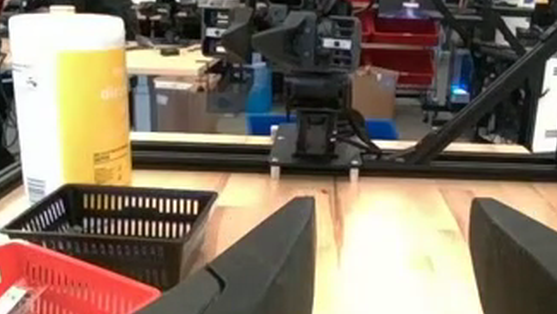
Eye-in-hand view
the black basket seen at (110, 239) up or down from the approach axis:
down
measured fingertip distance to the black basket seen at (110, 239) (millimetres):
395
